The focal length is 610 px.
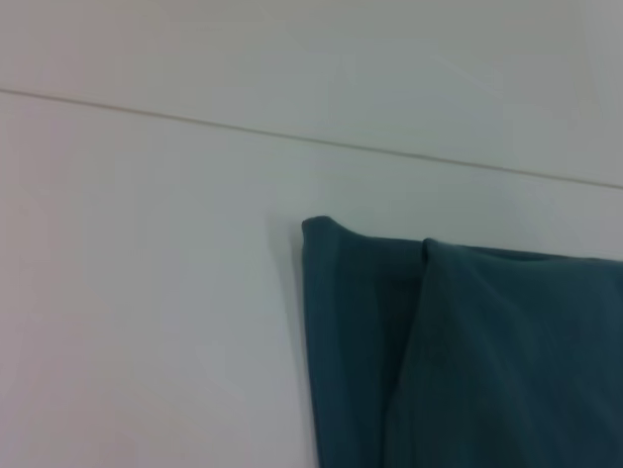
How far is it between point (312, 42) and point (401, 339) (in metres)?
0.18

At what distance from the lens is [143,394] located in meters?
0.21

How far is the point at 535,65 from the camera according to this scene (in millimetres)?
405

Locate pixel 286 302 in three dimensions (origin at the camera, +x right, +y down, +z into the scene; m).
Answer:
(-0.010, 0.028, 0.245)

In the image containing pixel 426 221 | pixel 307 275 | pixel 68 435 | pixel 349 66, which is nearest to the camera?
pixel 68 435

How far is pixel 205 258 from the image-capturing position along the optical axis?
24.5 centimetres

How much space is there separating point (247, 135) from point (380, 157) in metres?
0.07

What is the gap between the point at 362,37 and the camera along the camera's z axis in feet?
1.19

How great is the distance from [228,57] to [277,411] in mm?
186

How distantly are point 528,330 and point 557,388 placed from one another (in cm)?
2.6

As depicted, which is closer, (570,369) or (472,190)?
(570,369)

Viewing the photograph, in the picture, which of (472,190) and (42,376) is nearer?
(42,376)

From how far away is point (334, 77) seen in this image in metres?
0.33

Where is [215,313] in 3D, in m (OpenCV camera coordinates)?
(-0.036, 0.030, 0.232)

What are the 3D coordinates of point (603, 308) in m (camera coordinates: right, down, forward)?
(0.135, 0.035, 0.289)

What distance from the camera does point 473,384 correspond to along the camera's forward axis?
0.768ft

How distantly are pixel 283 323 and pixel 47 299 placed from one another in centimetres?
8.5

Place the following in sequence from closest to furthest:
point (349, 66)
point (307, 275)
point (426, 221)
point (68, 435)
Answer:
point (68, 435) < point (307, 275) < point (426, 221) < point (349, 66)

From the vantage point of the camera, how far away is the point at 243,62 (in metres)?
0.32

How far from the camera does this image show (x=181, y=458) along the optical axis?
199 millimetres

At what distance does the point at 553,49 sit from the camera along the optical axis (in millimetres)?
424

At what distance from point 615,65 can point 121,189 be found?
14.14 inches
